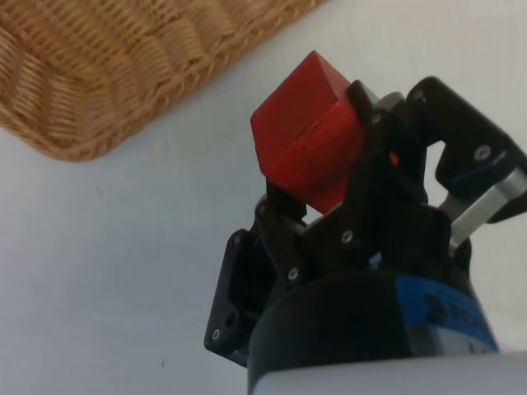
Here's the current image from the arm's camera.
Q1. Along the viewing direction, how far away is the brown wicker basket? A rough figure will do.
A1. That's 0.37 m.

